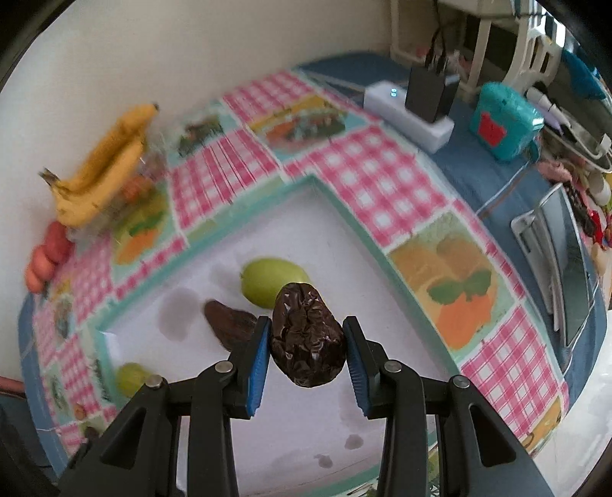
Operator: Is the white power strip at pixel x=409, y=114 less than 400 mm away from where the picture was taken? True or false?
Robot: true
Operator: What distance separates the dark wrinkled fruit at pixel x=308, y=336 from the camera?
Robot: 99 mm
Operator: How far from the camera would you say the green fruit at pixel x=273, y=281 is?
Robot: 158 mm
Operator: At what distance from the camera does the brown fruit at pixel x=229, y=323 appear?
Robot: 160 mm
